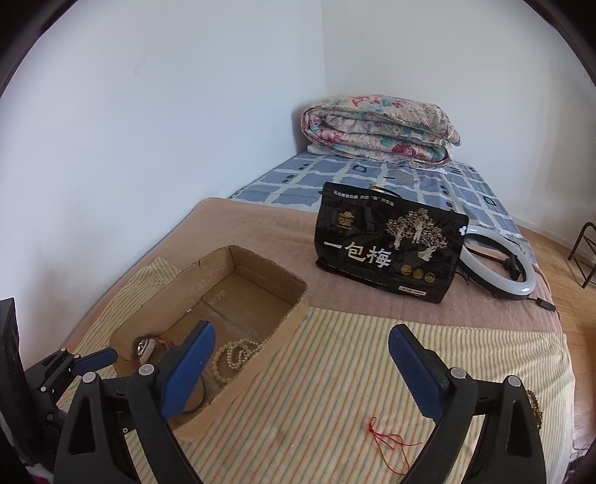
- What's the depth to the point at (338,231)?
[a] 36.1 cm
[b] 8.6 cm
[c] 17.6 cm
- [a] 36.1 cm
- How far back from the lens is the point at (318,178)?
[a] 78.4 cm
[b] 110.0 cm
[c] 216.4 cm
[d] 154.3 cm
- [a] 78.4 cm
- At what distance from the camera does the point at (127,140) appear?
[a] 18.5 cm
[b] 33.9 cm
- [b] 33.9 cm
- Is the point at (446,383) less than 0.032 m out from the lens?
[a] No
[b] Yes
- [a] No
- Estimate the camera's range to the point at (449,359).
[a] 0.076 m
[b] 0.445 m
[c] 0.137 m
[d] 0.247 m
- [d] 0.247 m
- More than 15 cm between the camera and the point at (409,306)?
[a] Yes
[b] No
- [a] Yes
